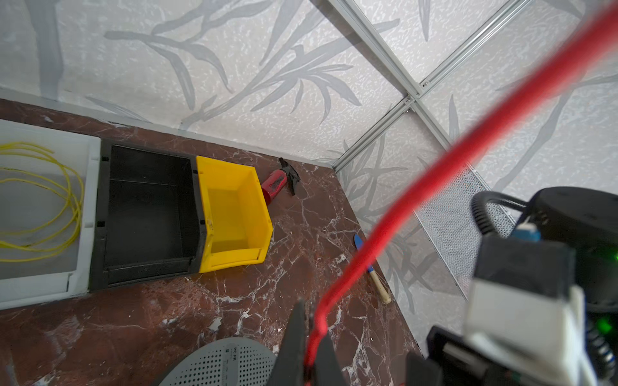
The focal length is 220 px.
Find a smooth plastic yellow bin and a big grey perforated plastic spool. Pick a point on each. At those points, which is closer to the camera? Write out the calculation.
Smooth plastic yellow bin: at (239, 225), depth ≈ 45.7 cm
Big grey perforated plastic spool: at (232, 361), depth ≈ 27.3 cm
Compare the depths: 27.3 < 45.7
Closer: big grey perforated plastic spool
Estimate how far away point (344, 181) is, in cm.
94.5
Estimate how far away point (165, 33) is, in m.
0.363
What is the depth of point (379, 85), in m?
0.668
